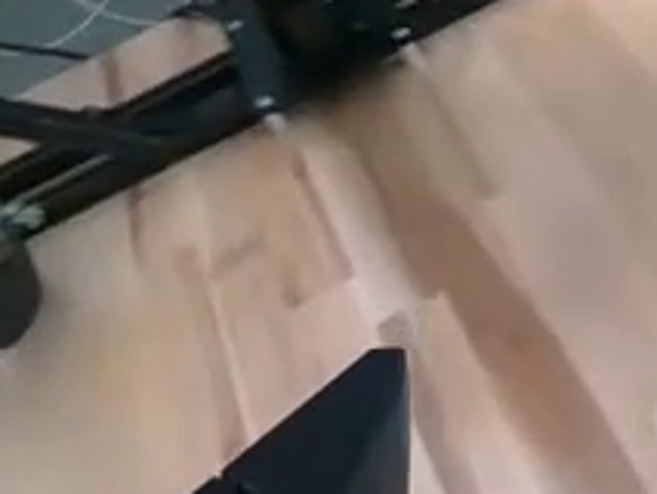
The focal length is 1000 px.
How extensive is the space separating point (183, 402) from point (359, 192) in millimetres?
171

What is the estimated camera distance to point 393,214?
2.061 ft

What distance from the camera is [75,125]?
713 mm

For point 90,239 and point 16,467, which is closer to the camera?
point 16,467

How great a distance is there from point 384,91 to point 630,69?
0.575ft

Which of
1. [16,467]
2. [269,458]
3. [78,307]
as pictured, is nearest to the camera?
[269,458]

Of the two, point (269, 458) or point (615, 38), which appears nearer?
point (269, 458)

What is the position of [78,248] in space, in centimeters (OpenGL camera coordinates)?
(-17.2, -0.1, -73.1)

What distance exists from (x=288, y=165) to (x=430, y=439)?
25.2 cm

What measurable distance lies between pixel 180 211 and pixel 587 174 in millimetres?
288

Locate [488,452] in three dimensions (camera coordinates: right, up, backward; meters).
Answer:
(0.081, -0.103, -0.498)

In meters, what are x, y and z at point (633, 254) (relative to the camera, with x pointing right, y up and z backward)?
(0.168, -0.004, -0.533)

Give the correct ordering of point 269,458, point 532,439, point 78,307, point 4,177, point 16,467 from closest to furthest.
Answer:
point 269,458 < point 532,439 < point 16,467 < point 78,307 < point 4,177

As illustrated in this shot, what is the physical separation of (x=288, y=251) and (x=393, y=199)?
0.07 metres

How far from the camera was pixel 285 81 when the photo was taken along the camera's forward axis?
0.72 m

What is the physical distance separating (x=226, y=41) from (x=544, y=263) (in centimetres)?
37.5

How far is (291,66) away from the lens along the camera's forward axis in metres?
0.72

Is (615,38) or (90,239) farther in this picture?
(90,239)

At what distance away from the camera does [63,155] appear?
77.3 centimetres

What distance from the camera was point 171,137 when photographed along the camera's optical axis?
0.74 metres

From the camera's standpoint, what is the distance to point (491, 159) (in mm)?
622

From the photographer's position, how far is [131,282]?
2.256 ft

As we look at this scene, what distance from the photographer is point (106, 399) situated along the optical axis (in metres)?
0.63
